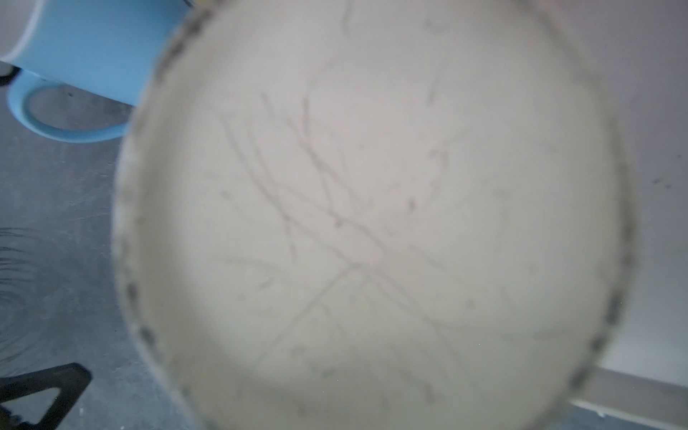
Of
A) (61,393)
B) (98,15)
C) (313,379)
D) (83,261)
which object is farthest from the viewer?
(83,261)

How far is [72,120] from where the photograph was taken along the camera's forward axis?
302 millimetres

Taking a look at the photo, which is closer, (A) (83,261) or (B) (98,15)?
(B) (98,15)

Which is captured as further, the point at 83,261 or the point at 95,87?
the point at 83,261

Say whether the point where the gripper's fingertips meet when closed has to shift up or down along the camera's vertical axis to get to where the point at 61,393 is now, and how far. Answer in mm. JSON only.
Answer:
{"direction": "down", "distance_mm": 49}

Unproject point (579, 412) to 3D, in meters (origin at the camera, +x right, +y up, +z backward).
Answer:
(0.111, -0.085, -0.109)

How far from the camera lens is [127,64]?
134 mm

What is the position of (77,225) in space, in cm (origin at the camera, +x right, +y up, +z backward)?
(-31.4, -1.4, -29.1)

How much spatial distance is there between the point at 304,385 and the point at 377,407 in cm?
2.1

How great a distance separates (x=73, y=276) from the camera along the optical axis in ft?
0.961

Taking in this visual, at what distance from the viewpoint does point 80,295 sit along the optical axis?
28.5 cm

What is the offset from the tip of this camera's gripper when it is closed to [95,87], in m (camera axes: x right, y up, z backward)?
(-0.141, 0.120, -0.047)

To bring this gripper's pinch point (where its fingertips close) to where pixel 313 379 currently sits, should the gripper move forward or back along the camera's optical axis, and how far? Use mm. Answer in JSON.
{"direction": "back", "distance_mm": 25}

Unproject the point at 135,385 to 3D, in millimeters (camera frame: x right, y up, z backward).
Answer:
(-200, -161, -239)

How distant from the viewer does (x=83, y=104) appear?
0.292 m

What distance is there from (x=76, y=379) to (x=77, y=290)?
213 mm

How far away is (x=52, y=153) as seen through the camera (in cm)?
32.2

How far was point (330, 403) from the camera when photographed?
2.45 inches

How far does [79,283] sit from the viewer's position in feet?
0.941

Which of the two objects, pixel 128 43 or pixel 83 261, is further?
pixel 83 261

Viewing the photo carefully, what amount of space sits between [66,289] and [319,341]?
40.7 cm

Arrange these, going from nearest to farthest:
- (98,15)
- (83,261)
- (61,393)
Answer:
(98,15) < (61,393) < (83,261)

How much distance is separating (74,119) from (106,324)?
0.239 m

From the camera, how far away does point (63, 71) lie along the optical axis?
0.126 meters

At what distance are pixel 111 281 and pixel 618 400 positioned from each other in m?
0.395

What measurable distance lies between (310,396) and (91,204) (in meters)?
0.354

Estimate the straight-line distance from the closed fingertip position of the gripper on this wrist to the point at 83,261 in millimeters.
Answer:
353
